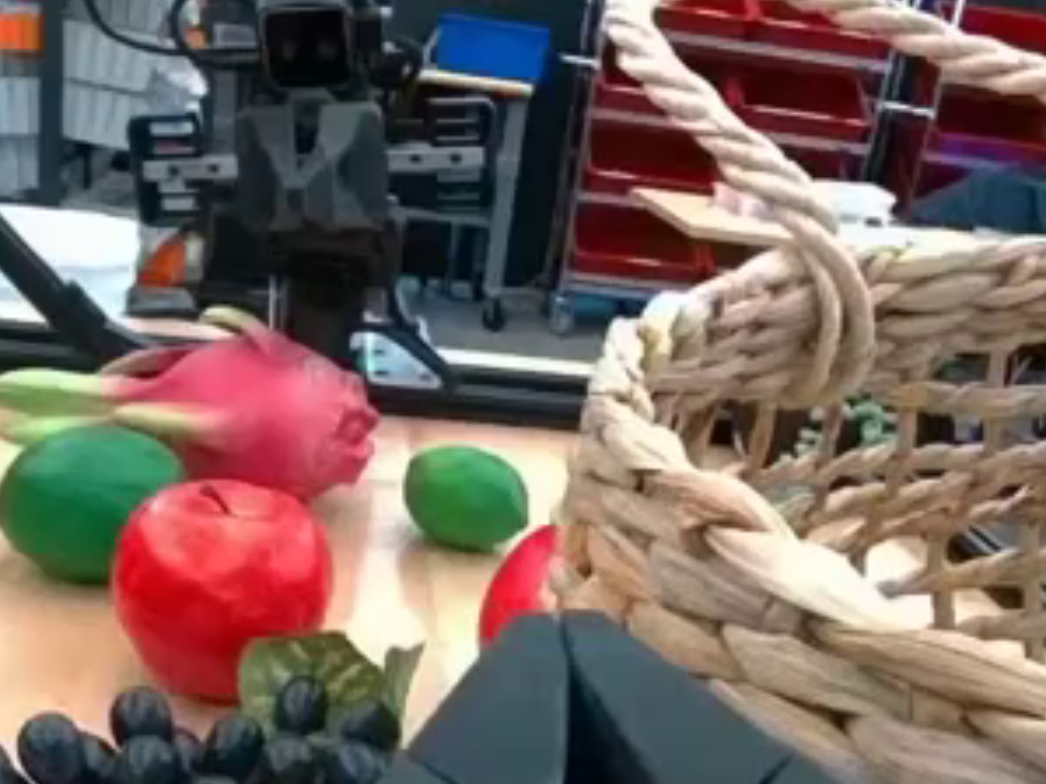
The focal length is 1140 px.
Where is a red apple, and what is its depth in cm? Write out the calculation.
Pixel: (222, 544)
Opposite edges: (137, 646), (298, 506)
Size in pixels = √((298 - 137)² + (646 - 506)²) = 213 px
Real size ≈ 7.5 cm
Distance = focal length · real size / size in pixels = 1140 · 7.5 / 213 = 40.1 cm
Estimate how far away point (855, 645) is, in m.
0.104
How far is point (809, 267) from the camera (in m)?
0.236
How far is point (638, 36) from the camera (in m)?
0.266
